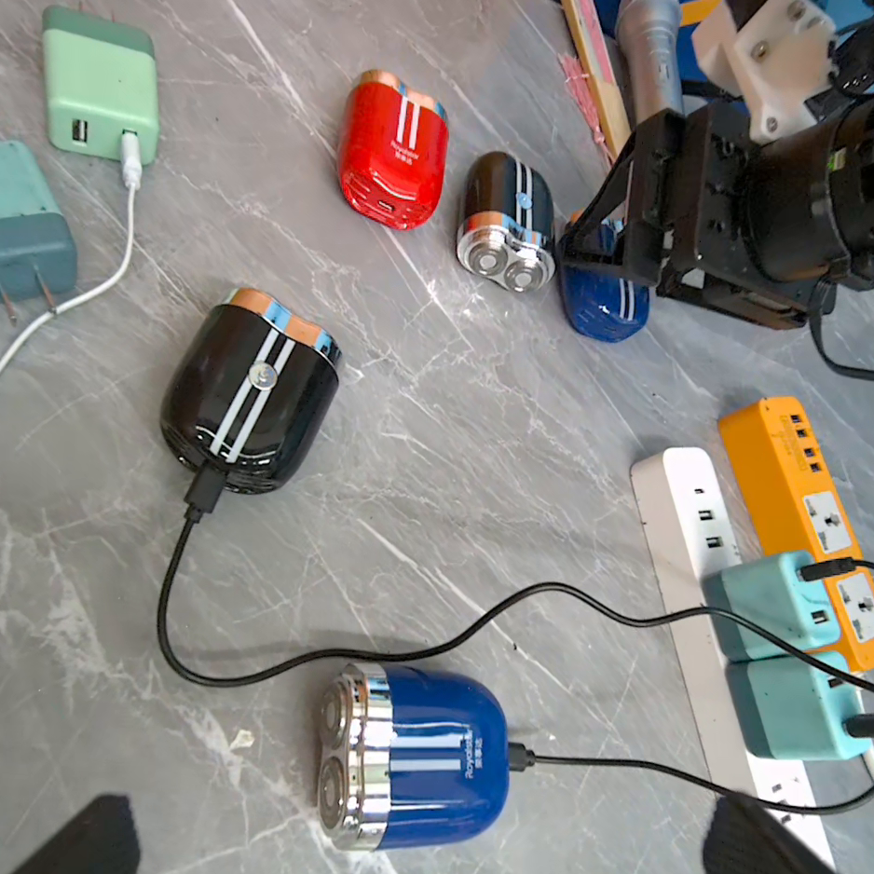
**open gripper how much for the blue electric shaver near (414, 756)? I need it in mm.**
69 millimeters.

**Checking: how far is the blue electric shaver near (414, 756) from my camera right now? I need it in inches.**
8.4 inches.

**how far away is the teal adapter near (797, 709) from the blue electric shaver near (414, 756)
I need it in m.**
0.180 meters.

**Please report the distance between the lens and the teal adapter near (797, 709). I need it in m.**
0.276 meters.

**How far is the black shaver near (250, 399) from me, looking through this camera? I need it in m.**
0.227 meters.

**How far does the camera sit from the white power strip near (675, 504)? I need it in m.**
0.332 meters.

